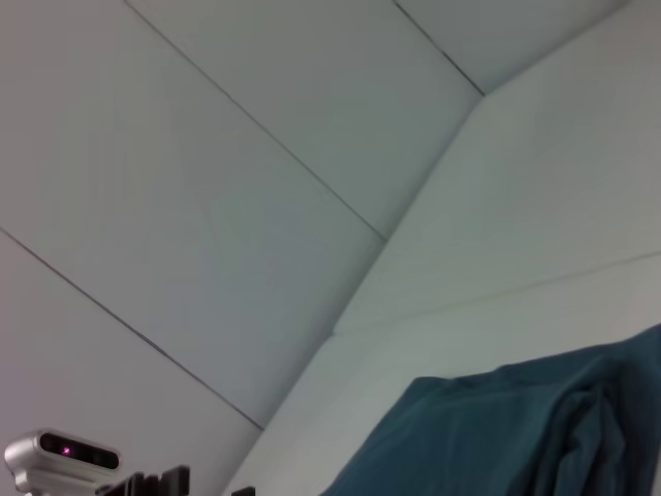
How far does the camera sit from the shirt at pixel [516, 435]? 397 mm.
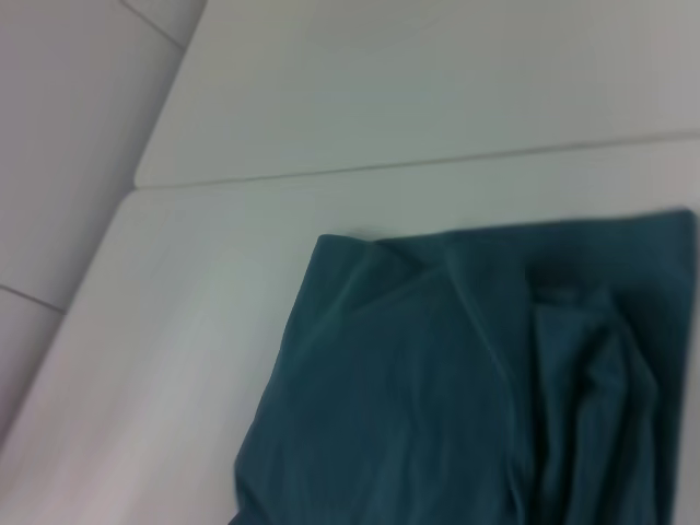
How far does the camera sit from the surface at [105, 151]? 900 mm.
